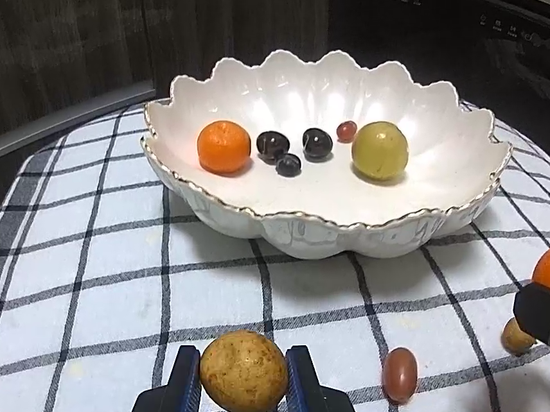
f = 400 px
Prompt: Were the photo printed and hung upside down on a wall, which of the yellow-green round fruit at [380, 151] or the reddish oval fruit at [399, 375] would be seen nearer the ceiling?
Response: The reddish oval fruit

Prompt: Two boxes are each made to snugly fit one item, the yellow-green round fruit at [380, 151] or the small speckled tan fruit at [243, 380]. Which box is made for the yellow-green round fruit at [380, 151], the smaller box or the bigger box?
Response: The bigger box

Prompt: Where would you grab the reddish oval fruit at [399, 375], its right or left side, to pull it out toward the nearest side edge of the image?
Response: Right

Prompt: In photo terms, if a rope tied to the reddish oval fruit at [399, 375] is pulled rightwards, does the reddish oval fruit at [399, 375] move toward the centre or away from the centre?
Response: Away from the centre

Prompt: Moving your eyes upward from the bottom of the picture, which do you hit first: the yellow-green round fruit at [380, 151] or the reddish oval fruit at [399, 375]?
Response: The reddish oval fruit

Prompt: If the yellow-green round fruit at [380, 151] must leave the photo by the nearest side, which way does it travel, right or left?
Response: Right

